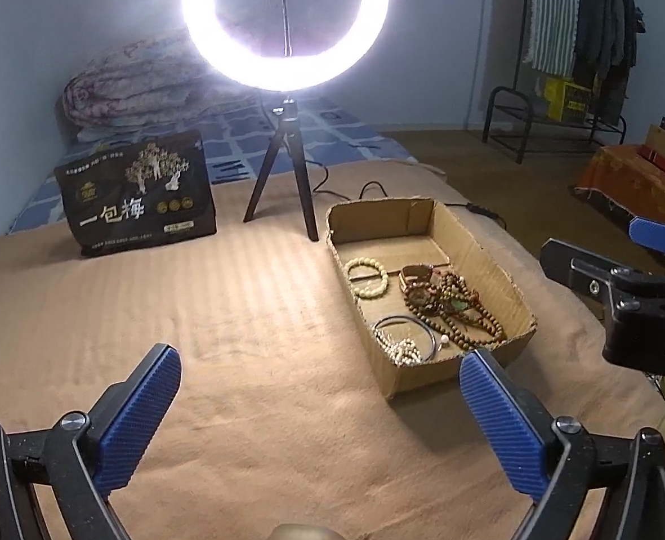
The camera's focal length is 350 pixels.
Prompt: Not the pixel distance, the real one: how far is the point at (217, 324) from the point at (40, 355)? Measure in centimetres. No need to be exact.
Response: 24 centimetres.

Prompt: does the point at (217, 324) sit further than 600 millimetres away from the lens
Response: Nope.

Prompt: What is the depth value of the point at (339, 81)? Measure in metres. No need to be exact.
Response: 1.66 metres.

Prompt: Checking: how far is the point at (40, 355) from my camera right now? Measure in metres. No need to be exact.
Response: 0.31 metres.

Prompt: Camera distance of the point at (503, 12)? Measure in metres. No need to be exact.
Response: 1.59 metres.

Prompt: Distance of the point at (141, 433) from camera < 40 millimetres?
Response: Nope.

